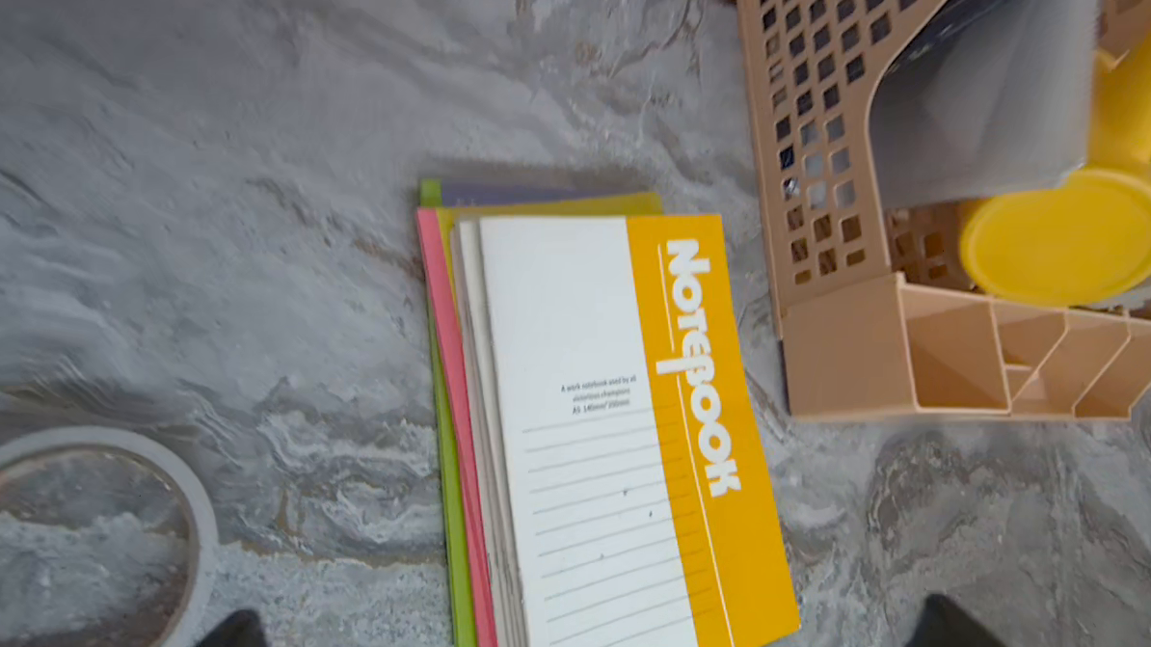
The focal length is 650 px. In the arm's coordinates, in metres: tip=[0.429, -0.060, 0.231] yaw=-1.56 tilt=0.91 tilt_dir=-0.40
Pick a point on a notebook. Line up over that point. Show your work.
Notebook: pixel (641, 581)
Where the gripper would land: (353, 547)
Offset right in the image ~ 0.122 m
Offset up in the image ~ -0.015 m
Image right, in the arm's axes = (cos(yaw), sin(yaw)) = (cos(-1.56), sin(-1.56)) = (0.011, -1.000)
Image up, in the arm's axes = (-sin(yaw), cos(yaw)) = (1.000, 0.011)
Move = offset right * image right + offset up * image up = 0.122 * (0.011, -1.000) + (-0.015) * (1.000, 0.011) = (-0.014, -0.122) m
Target = tip + move = (0.429, -0.060) + (-0.014, -0.122) = (0.415, -0.182) m
Distance to move = sqrt((-0.014)**2 + (-0.122)**2) = 0.123 m
Lined up to begin with (within 0.02 m)? 0.123 >= 0.02, so no
